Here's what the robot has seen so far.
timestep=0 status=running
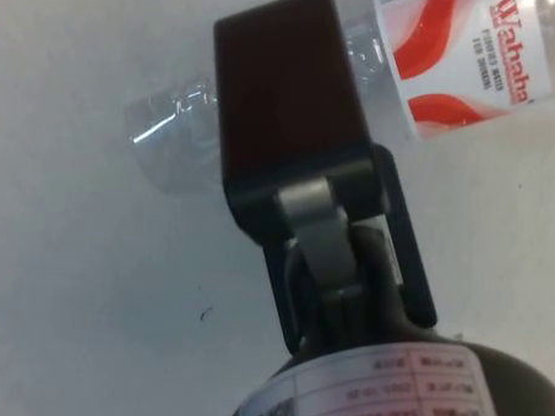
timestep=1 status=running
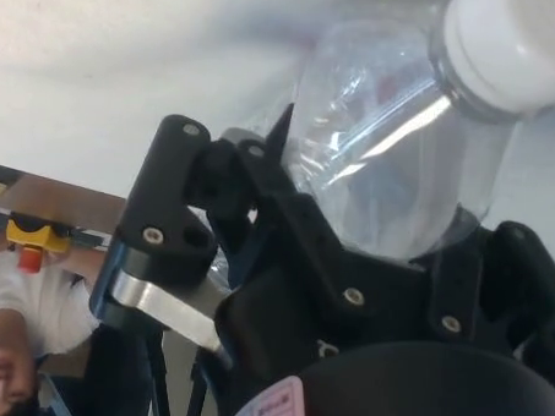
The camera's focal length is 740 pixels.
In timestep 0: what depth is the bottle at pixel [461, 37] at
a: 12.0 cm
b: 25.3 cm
b: 25.3 cm
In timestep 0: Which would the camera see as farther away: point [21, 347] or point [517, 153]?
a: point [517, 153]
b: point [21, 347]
b: point [21, 347]
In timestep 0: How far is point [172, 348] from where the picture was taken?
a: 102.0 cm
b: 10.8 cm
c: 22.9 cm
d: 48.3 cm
d: 48.3 cm
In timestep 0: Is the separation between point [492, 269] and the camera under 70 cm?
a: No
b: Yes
b: Yes
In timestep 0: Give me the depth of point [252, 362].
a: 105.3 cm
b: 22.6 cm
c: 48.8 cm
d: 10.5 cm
c: 48.8 cm
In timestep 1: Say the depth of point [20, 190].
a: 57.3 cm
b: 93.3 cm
b: 93.3 cm
